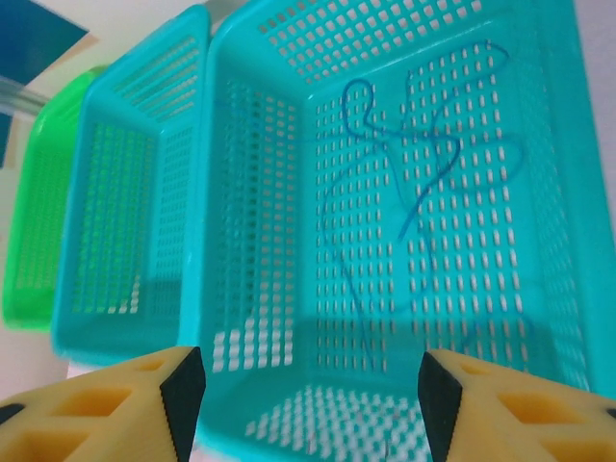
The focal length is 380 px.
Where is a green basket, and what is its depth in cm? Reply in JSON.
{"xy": [33, 255], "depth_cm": 63.1}
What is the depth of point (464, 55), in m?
0.296
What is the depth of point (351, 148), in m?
0.347
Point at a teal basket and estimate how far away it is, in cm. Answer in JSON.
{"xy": [398, 202], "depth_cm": 30.9}
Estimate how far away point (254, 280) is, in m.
0.322
